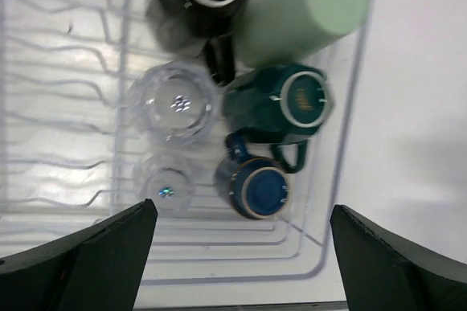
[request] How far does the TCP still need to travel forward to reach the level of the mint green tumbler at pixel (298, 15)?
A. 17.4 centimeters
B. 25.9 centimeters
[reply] A
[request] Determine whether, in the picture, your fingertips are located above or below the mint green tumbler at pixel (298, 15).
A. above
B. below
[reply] B
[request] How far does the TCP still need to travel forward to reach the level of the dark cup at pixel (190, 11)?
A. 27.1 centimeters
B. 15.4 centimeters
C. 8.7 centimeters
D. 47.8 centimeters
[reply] B
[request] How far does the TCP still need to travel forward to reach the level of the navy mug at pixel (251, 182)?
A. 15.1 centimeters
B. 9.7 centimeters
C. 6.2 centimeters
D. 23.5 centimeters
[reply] B
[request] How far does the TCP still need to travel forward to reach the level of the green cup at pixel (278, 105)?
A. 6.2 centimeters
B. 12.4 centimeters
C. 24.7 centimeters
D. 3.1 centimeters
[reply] B
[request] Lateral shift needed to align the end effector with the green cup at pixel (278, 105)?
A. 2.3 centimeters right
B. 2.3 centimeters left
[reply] A
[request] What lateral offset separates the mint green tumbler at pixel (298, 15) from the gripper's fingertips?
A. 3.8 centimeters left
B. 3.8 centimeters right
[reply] B
